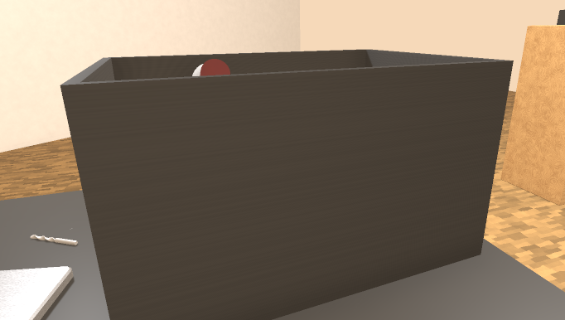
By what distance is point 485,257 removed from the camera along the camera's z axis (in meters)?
0.408

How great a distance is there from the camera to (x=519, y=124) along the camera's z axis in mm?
1969

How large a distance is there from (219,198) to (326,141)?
3.80 inches

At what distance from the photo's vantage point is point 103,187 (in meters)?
0.249

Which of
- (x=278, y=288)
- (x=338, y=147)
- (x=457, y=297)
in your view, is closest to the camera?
(x=338, y=147)

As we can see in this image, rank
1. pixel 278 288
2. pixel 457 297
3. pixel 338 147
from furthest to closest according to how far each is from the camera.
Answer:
pixel 457 297 > pixel 278 288 > pixel 338 147

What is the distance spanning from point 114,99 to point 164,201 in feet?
0.257

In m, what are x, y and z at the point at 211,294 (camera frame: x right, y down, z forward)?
(-0.058, 0.110, 0.304)

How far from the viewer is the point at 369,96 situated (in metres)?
0.296

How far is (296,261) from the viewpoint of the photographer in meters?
0.324

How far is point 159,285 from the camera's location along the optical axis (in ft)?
0.936

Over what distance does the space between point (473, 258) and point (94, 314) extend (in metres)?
0.399

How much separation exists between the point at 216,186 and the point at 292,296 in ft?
0.438

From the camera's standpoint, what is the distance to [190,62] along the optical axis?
18.83 inches

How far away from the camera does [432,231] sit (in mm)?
373

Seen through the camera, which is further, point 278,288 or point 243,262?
point 278,288

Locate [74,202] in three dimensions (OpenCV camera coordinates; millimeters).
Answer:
(-320, 65, 577)

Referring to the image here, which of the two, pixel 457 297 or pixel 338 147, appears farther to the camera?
pixel 457 297

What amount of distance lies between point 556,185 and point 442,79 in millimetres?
1973

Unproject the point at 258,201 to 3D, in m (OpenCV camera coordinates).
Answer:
(-0.019, 0.033, 0.292)

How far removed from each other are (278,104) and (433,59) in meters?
0.254

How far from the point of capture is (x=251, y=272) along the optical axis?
0.311 meters

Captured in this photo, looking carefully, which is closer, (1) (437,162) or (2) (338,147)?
(2) (338,147)
